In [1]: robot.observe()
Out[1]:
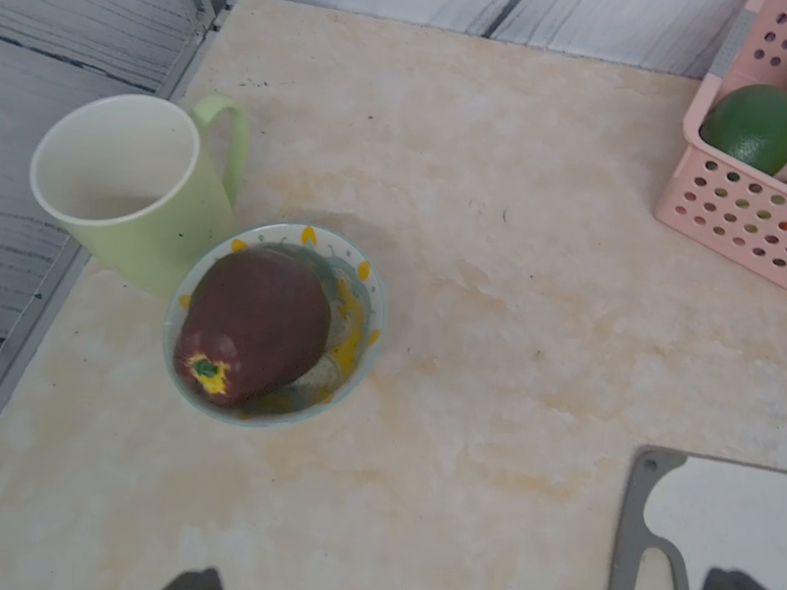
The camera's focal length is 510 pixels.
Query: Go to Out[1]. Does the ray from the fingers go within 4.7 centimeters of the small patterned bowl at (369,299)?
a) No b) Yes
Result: a
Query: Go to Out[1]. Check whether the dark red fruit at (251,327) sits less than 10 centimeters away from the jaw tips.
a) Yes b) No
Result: b
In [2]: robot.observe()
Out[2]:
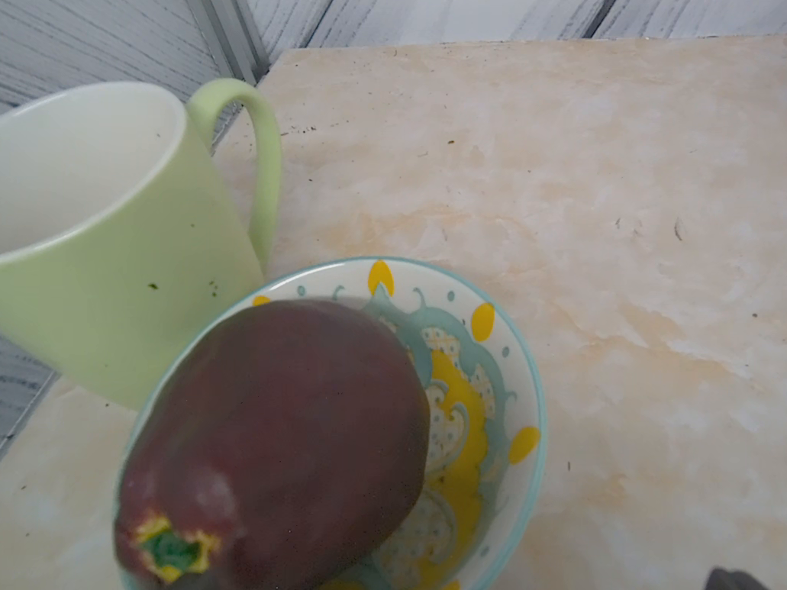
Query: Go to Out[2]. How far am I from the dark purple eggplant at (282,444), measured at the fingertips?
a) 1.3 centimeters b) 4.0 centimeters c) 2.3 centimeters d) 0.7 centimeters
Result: b
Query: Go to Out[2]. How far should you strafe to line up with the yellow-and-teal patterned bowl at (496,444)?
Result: Right by 1.8 centimeters.
